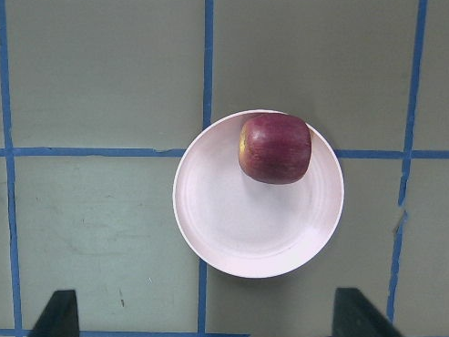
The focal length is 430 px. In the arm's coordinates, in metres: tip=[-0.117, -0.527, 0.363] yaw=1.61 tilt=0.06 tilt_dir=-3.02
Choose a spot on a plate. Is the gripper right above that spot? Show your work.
Plate: at (252, 229)
Spot straight below the gripper: (192, 185)
Offset right in the picture ≈ 0.074 m
Offset up in the picture ≈ -0.056 m
Picture right, in the arm's axes = (cos(yaw), sin(yaw)) = (cos(1.61), sin(1.61)) = (-0.039, 0.999)
Picture up, in the arm's axes = (-sin(yaw), cos(yaw)) = (-0.999, -0.039)
Move = offset right × picture right + offset up × picture up = 0.074 × (-0.039, 0.999) + (-0.056) × (-0.999, -0.039) = (0.053, 0.076) m
New position = tip + move = (-0.117, -0.527) + (0.053, 0.076) = (-0.064, -0.451) m
Distance to move = √(0.053² + 0.076²) = 0.093 m
Lined up (within 0.02 m)? 0.093 ≥ 0.02, so no
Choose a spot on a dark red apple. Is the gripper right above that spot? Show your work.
Dark red apple: at (274, 138)
Spot straight below the gripper: (192, 185)
Offset right in the picture ≈ 0.082 m
Offset up in the picture ≈ 0.055 m
Picture right, in the arm's axes = (cos(yaw), sin(yaw)) = (cos(1.61), sin(1.61)) = (-0.039, 0.999)
Picture up, in the arm's axes = (-sin(yaw), cos(yaw)) = (-0.999, -0.039)
Move = offset right × picture right + offset up × picture up = 0.082 × (-0.039, 0.999) + 0.055 × (-0.999, -0.039) = (-0.058, 0.080) m
New position = tip + move = (-0.117, -0.527) + (-0.058, 0.080) = (-0.175, -0.447) m
Distance to move = √((-0.058)² + 0.080²) = 0.099 m
Lined up (within 0.02 m)? 0.099 ≥ 0.02, so no
